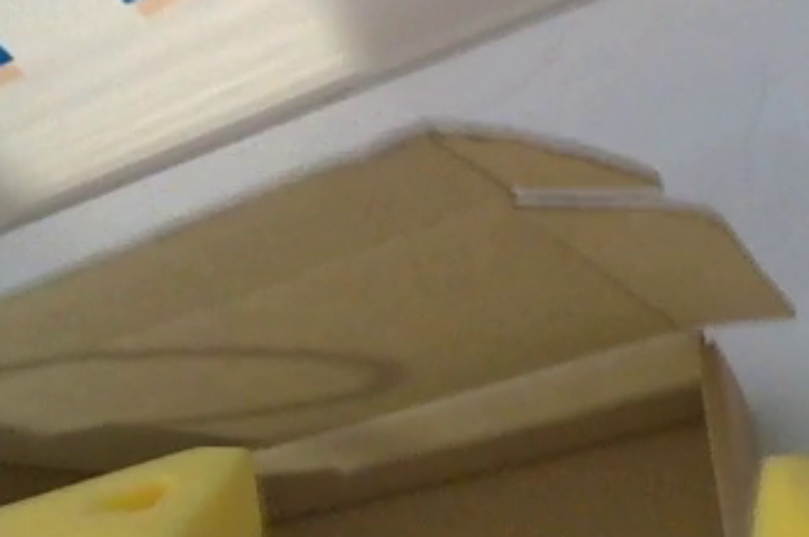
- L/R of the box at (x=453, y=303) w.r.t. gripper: Left
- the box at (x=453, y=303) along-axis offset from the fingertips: 16.7 cm
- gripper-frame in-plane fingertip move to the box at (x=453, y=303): 1.5 cm to the left, 9.7 cm down
